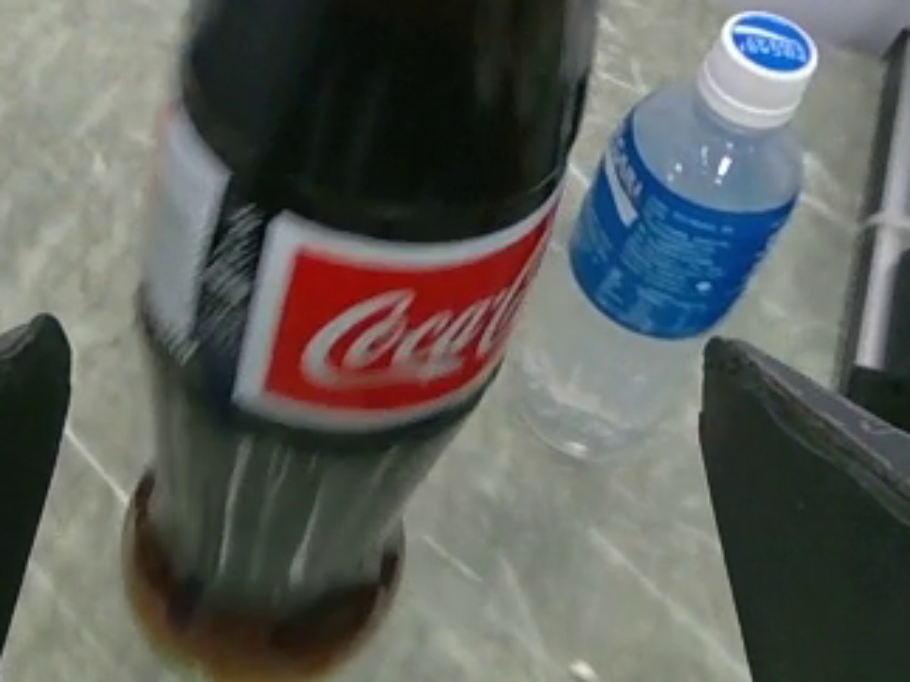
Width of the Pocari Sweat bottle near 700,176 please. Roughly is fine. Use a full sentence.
Measured across, the Pocari Sweat bottle near 700,176 comes to 6 centimeters.

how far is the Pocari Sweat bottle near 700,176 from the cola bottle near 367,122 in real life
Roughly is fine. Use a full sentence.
The Pocari Sweat bottle near 700,176 lies at a distance from the cola bottle near 367,122 of about 23 centimeters.

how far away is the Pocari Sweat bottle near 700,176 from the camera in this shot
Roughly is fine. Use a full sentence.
From the viewpoint of this photo, the Pocari Sweat bottle near 700,176 is 34 centimeters away.

